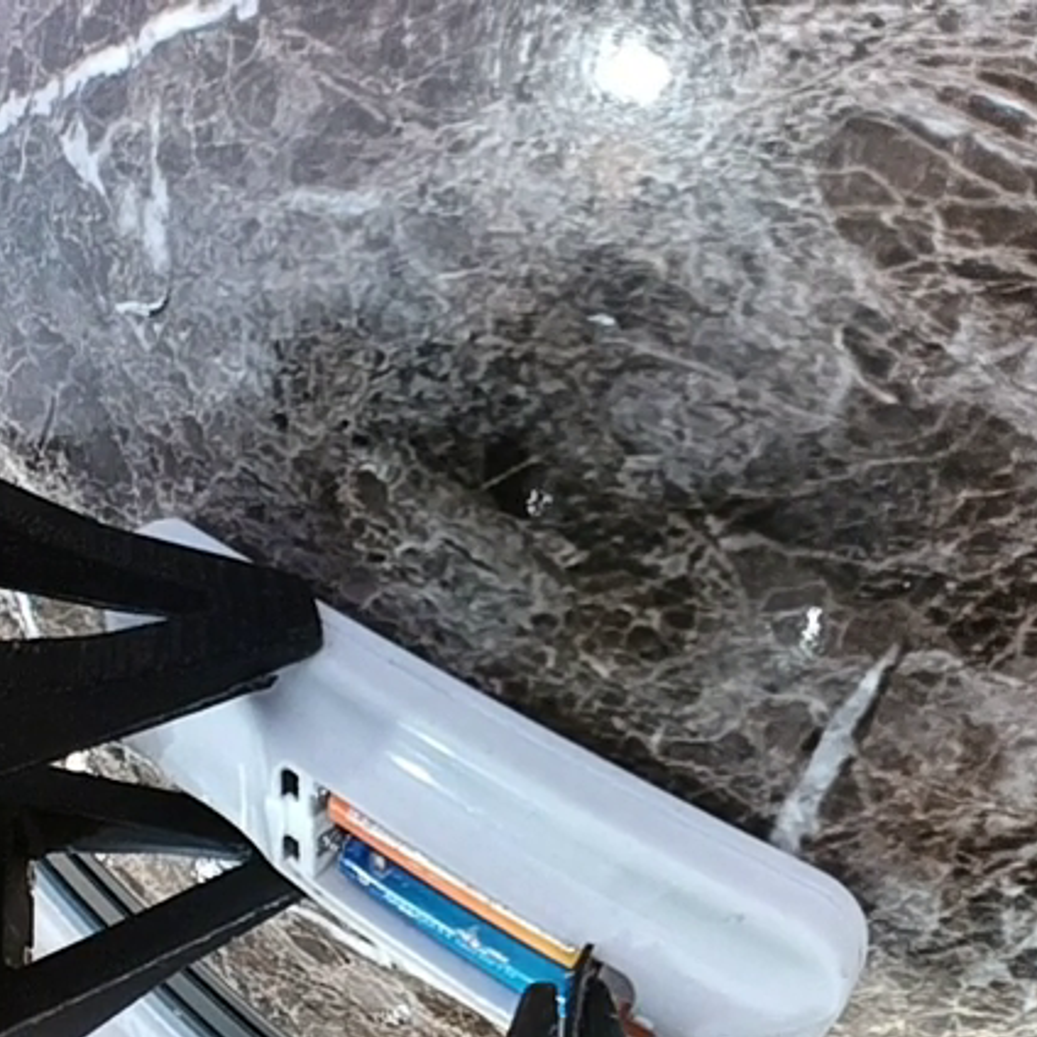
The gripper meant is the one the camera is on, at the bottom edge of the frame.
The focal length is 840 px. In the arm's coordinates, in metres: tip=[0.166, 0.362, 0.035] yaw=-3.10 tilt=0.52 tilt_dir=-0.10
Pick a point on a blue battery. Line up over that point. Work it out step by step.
Blue battery: pixel (505, 959)
Spot straight below the gripper: (647, 903)
Gap right in the picture ≈ -0.012 m
Gap up in the picture ≈ -0.001 m
Picture right, in the arm's axes = (cos(yaw), sin(yaw)) = (cos(-3.10), sin(-3.10)) = (-0.999, -0.042)
Picture up, in the arm's axes = (-sin(yaw), cos(yaw)) = (0.042, -0.999)
Move = gap right × picture right + gap up × picture up = -0.012 × (-0.999, -0.042) + (-0.001) × (0.042, -0.999) = (0.012, 0.002) m
Target = tip + move = (0.166, 0.362) + (0.012, 0.002) = (0.178, 0.364) m
Length of the move = √(0.012² + 0.002²) = 0.012 m
Lined up to begin with (within 0.02 m)? 0.012 < 0.02, so yes
